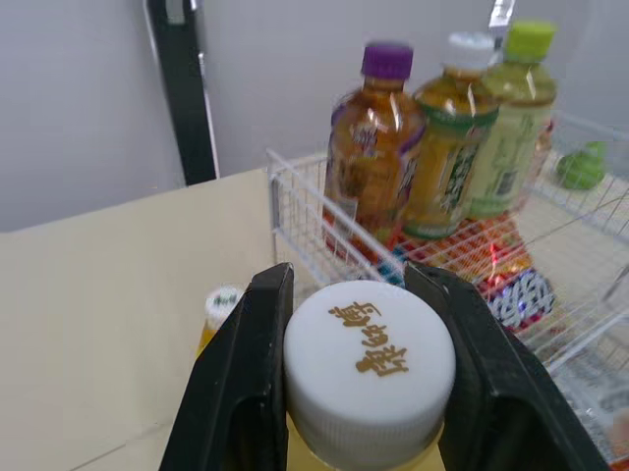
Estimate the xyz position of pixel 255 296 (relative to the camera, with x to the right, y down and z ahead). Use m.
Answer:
(-0.012, 0.012, 0.077)

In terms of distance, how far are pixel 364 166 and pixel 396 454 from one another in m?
0.196

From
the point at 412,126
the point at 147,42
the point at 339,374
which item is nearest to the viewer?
the point at 339,374

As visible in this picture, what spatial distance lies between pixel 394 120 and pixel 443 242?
120 millimetres

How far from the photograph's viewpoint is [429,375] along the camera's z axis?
6.5cm

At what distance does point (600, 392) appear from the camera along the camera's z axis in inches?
12.21

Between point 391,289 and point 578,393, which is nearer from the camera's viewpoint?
point 391,289

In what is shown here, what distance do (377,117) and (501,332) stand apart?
0.616 ft

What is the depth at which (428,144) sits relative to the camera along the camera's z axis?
0.259 metres

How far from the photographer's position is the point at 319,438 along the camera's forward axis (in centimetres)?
6.6

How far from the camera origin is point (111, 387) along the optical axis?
0.385m

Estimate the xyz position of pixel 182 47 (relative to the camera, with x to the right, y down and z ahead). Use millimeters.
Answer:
(-221, -314, 633)

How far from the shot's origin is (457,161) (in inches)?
10.22

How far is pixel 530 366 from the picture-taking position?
0.197 ft

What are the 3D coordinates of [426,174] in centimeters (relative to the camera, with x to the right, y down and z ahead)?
(7.7, -4.4, 27.0)

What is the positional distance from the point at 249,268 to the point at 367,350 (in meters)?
0.447

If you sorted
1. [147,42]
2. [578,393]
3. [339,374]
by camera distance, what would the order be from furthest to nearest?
[147,42]
[578,393]
[339,374]

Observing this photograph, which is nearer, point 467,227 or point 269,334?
point 269,334

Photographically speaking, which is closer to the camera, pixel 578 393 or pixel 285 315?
pixel 285 315

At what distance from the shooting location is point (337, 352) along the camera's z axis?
69mm

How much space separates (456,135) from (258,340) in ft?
0.743

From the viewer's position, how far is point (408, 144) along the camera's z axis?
0.235 meters
